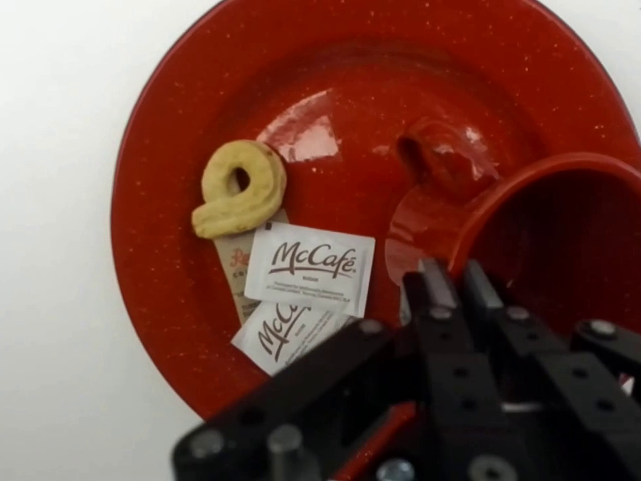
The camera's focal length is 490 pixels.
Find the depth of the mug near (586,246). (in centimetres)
19.5

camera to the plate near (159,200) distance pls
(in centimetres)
26.3

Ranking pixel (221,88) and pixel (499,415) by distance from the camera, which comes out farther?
pixel (221,88)

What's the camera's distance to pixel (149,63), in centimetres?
26.1

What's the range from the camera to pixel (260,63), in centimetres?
24.5

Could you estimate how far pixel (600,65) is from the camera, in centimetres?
21.0

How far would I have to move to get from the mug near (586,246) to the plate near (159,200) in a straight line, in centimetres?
20.6

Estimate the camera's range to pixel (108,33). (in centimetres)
26.1

